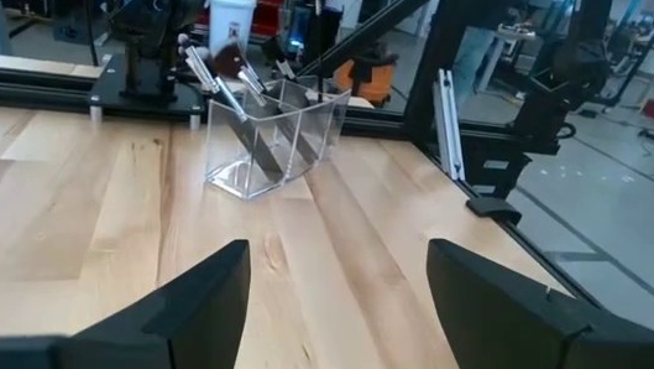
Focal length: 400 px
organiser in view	Y
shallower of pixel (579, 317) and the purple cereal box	no purple cereal box visible
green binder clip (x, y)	not in the image
